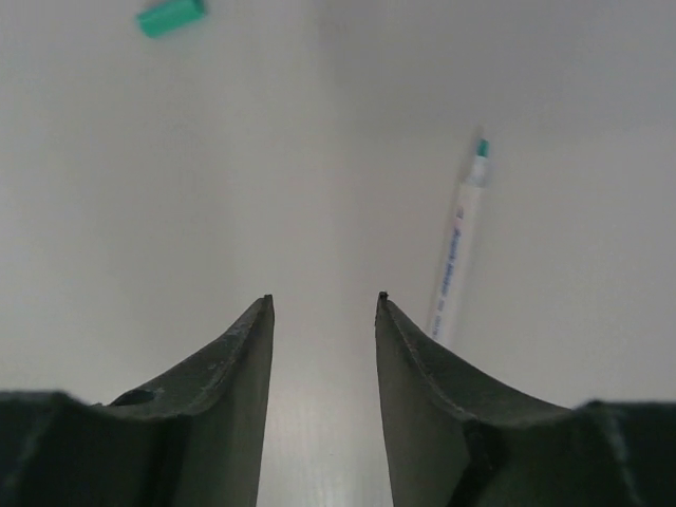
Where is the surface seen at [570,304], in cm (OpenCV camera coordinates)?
(11.2, 2.5, 22.1)

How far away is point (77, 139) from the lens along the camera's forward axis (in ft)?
0.768

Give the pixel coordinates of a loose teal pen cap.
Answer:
(172,16)

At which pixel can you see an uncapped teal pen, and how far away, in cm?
(459, 248), 22.2 cm

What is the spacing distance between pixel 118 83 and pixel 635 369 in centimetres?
29.2

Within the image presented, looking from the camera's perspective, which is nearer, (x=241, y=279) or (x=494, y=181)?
(x=494, y=181)

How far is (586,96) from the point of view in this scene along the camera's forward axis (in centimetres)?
20.3

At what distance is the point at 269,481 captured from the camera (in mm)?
260

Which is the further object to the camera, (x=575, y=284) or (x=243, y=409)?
(x=575, y=284)

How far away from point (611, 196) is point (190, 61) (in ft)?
0.684

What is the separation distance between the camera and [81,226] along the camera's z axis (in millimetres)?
243

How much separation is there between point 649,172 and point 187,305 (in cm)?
23.4

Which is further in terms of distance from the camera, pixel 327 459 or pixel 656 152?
pixel 327 459

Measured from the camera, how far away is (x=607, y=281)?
21.7 centimetres

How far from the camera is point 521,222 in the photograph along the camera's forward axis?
0.709ft

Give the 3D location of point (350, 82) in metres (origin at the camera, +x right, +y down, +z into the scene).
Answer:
(0.006, -0.080, 0.213)

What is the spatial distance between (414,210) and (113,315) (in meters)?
0.174

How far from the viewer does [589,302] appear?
22.0 centimetres

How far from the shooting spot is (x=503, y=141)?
21.0 centimetres
